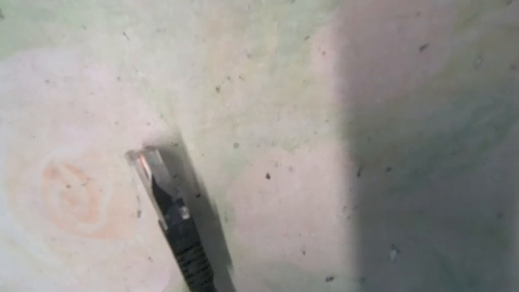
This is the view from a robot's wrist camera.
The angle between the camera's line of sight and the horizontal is 75°.
